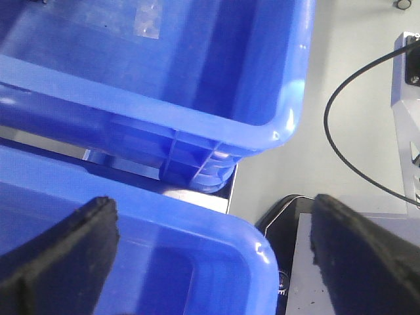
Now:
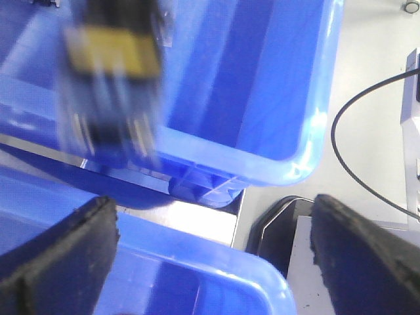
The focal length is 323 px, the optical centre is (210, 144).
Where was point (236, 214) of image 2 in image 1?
[228, 198]
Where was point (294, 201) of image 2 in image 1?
[295, 199]
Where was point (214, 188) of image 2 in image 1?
[200, 166]
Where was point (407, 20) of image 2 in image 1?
[399, 16]
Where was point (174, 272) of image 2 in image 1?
[167, 256]
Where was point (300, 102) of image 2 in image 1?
[279, 71]
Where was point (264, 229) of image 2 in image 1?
[266, 229]
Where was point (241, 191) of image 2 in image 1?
[232, 174]
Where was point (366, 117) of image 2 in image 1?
[364, 114]
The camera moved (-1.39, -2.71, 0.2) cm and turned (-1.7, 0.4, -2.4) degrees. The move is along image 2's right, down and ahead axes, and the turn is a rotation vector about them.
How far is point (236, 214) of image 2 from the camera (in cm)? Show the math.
Same point in image 1: (228, 198)
Lens distortion: small
Without the rotation = (228, 198) rotated by (1.7, -0.4, 2.4) degrees = (224, 189)
Shift in y = 189 - 214 = -25 px
Pixels from centre = 189 - 144 = 45 px
Depth = (focal length · move down - pixels from centre · move ahead) / shift = (323 · (-2.71) - 45 · 0.2) / (-25) = (-875.33 - 9) / (-25) = -884.33 / (-25) = 35.4 cm
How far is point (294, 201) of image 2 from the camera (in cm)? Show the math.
Same point in image 1: (295, 199)
Lens distortion: small
Without the rotation = (295, 199) rotated by (1.7, -0.4, 2.4) degrees = (290, 193)
Shift in y = 193 - 201 = -8 px, too small to triangulate
Depth ≈ 112.8 cm
